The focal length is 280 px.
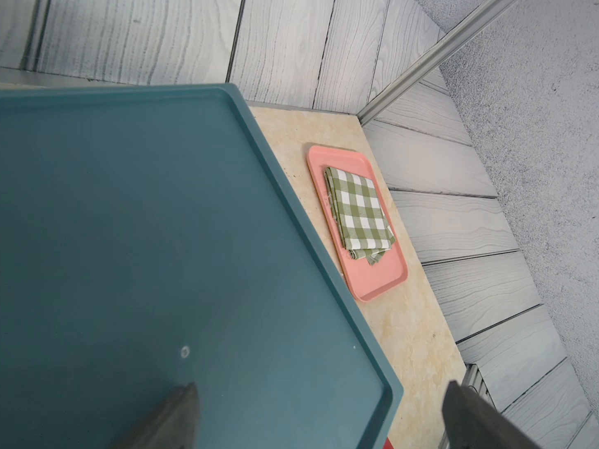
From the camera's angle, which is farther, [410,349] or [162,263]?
[410,349]

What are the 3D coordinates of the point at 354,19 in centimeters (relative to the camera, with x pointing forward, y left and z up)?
(46.6, -9.3, 31.8)

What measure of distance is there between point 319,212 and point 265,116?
0.19m

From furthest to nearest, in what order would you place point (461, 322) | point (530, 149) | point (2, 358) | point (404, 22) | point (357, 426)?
point (461, 322) → point (530, 149) → point (404, 22) → point (357, 426) → point (2, 358)

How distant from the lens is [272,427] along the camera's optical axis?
114 mm

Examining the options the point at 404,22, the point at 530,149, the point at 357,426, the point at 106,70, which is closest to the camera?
the point at 357,426

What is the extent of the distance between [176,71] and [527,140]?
680 millimetres

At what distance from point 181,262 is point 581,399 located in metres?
0.92

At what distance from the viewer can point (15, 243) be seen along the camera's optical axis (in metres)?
0.09

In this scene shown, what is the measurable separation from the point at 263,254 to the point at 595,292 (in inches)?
30.21

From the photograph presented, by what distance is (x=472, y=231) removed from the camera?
2.199 feet

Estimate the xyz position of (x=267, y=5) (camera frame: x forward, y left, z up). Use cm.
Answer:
(38.2, 4.1, 27.3)

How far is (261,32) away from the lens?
415 millimetres

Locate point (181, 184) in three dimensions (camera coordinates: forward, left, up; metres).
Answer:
(0.128, 0.053, 0.016)

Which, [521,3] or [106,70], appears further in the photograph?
[521,3]

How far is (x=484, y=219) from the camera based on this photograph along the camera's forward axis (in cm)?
65.0

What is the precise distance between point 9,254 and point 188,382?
67mm

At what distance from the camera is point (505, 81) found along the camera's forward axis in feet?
1.90

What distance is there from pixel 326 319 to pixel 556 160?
67.4 centimetres

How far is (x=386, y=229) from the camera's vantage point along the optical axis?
620 millimetres

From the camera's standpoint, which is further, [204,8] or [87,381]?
[204,8]

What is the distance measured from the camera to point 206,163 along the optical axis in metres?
0.14

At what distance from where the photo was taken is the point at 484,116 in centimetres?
61.7
